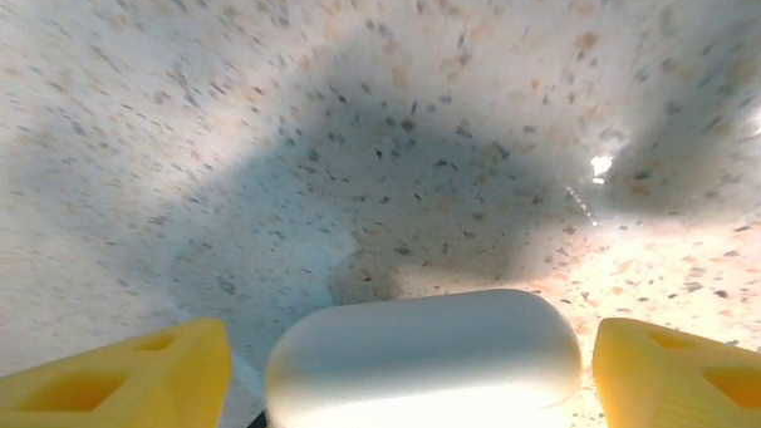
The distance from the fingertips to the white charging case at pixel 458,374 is 12 mm.
